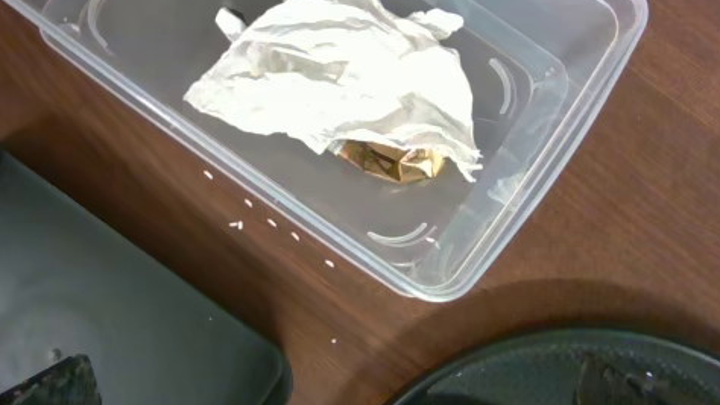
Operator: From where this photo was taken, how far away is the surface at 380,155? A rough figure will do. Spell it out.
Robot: Thirty centimetres.
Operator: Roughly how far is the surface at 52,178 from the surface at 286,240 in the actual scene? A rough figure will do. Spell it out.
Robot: Sixteen centimetres.
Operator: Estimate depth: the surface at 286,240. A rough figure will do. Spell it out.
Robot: Thirty-two centimetres.
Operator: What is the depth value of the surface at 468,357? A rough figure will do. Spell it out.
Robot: Thirty-one centimetres.
